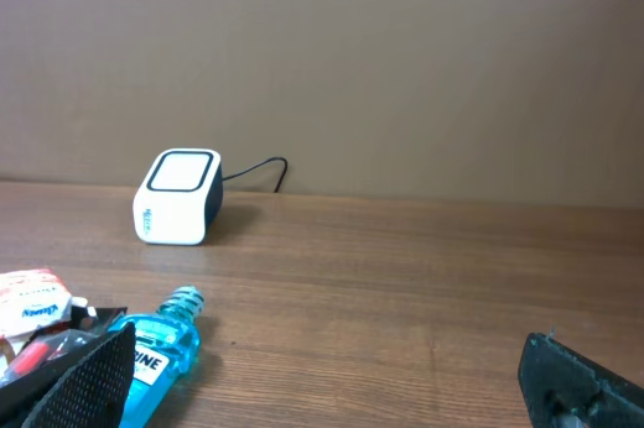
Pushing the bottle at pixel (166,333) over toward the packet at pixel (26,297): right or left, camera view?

Left

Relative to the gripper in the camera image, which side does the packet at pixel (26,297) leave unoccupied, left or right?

Right

